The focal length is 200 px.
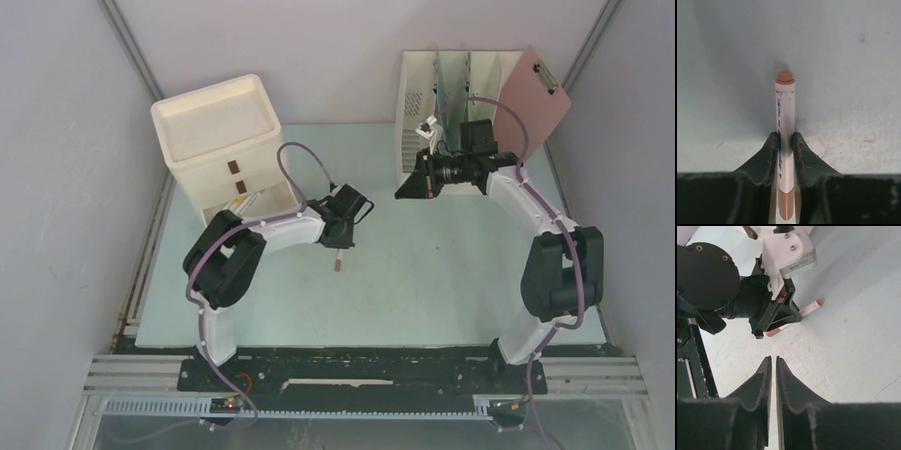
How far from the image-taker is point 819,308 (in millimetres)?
354

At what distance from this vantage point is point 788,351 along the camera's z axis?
1.220 feet

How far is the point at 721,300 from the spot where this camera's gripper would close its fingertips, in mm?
87

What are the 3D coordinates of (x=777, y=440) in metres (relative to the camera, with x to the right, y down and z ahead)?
(-0.021, 0.181, 0.354)

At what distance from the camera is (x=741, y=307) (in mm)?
253

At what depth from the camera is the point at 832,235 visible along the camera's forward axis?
1.197ft

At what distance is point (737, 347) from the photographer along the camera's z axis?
0.442m

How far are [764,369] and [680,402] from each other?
0.079 metres

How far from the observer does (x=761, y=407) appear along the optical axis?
62 millimetres

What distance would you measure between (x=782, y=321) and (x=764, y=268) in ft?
0.344

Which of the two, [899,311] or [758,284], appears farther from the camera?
[899,311]

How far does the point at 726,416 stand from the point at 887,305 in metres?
0.313

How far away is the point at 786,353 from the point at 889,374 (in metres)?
0.170

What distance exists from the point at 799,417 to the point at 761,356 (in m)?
0.367

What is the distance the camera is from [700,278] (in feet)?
0.611

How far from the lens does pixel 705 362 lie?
501 mm

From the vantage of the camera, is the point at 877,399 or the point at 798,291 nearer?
the point at 877,399

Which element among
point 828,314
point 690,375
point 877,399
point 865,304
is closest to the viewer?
point 877,399

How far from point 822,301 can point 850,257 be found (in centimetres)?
8.4

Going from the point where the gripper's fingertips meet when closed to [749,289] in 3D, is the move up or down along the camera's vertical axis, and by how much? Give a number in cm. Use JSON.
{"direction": "up", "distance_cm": 7.9}

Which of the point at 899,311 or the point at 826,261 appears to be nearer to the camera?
the point at 899,311

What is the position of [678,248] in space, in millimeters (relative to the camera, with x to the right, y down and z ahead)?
(-104, -84, 181)

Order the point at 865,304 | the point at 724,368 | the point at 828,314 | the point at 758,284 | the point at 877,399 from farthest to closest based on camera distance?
the point at 724,368, the point at 828,314, the point at 865,304, the point at 877,399, the point at 758,284

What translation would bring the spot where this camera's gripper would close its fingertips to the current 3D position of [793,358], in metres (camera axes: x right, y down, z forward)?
(0.019, 0.020, 0.216)

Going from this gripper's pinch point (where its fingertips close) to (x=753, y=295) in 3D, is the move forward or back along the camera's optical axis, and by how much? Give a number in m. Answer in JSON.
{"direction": "forward", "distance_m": 0.108}

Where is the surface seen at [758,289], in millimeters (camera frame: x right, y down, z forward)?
(-40, -64, 261)

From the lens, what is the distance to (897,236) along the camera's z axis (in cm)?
30.8
